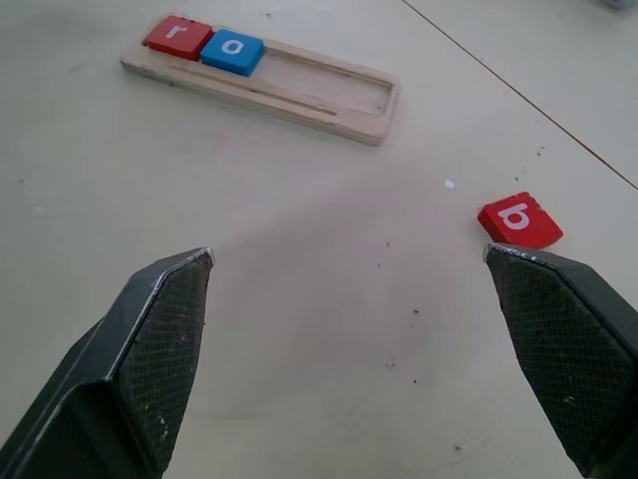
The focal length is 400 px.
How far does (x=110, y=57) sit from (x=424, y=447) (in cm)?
28.0

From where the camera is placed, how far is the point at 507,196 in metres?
0.211

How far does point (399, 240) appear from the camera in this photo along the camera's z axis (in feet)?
0.631

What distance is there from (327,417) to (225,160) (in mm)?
138

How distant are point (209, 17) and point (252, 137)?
0.119m

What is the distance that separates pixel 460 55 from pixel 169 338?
282 millimetres

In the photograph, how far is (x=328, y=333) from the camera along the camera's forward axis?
166 millimetres

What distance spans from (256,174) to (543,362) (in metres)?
0.163

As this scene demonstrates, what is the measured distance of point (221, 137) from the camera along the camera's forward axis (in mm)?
221

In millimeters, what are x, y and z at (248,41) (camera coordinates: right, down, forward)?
(-41, -125, 247)

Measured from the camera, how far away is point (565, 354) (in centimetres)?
7.0

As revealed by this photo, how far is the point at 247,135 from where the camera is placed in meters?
0.223

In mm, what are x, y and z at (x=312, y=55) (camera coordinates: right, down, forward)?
(-1, -121, 257)

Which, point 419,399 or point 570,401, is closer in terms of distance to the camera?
point 570,401

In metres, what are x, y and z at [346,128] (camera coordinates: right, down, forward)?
(0.019, -0.064, 0.227)

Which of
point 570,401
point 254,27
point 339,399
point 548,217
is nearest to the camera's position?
point 570,401

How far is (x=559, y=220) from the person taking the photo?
204 millimetres

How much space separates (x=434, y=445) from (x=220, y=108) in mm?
204

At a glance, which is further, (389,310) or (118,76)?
(118,76)

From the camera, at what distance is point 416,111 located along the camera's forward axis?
0.241 meters

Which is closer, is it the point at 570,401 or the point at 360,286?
the point at 570,401

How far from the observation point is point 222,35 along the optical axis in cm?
24.7

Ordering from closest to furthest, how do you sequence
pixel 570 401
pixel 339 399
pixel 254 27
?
pixel 570 401, pixel 339 399, pixel 254 27
